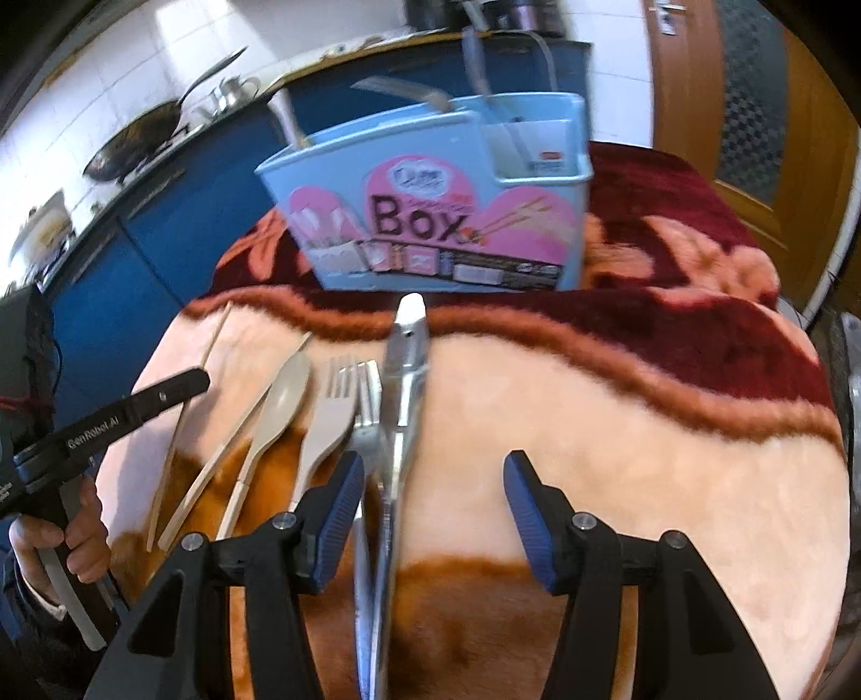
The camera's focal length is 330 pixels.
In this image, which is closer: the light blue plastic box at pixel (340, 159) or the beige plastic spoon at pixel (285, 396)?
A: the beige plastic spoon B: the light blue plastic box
B
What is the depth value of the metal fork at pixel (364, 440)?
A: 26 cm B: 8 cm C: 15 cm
C
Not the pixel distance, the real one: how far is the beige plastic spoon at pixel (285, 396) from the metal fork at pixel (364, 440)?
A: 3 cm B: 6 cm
B
